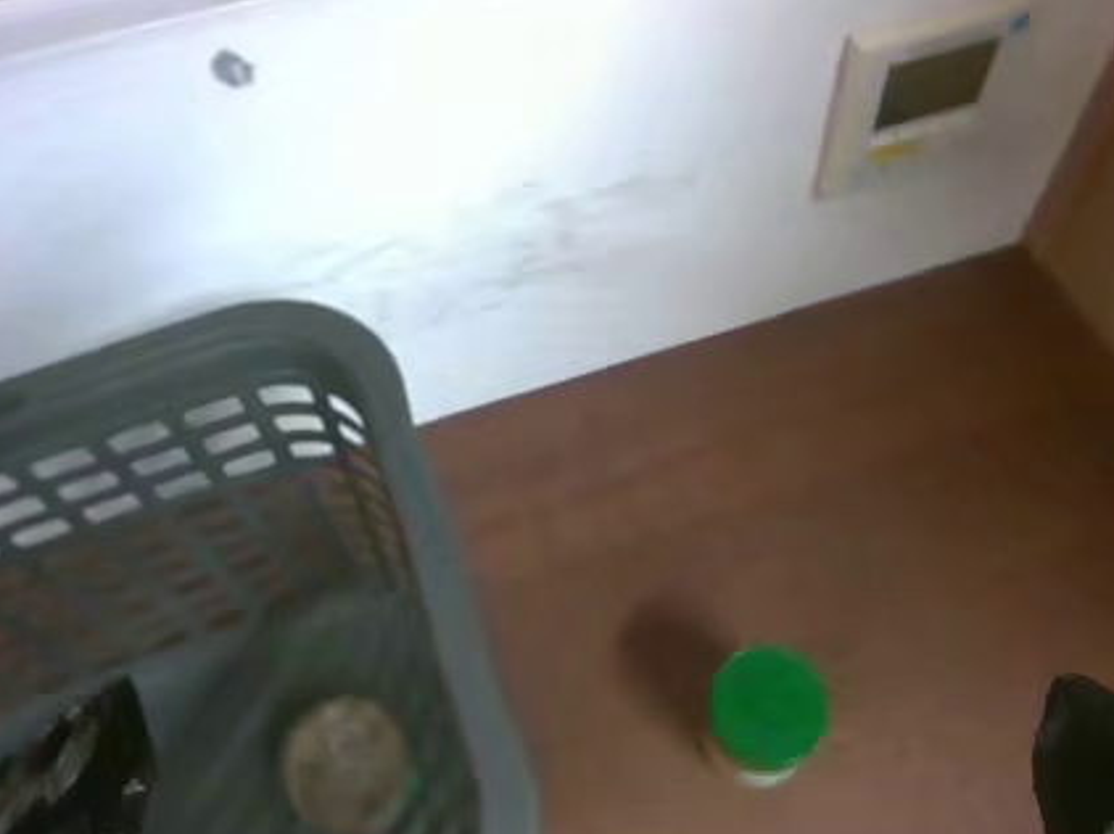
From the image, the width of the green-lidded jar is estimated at 6.4 cm.
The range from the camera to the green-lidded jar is 48.3 cm.
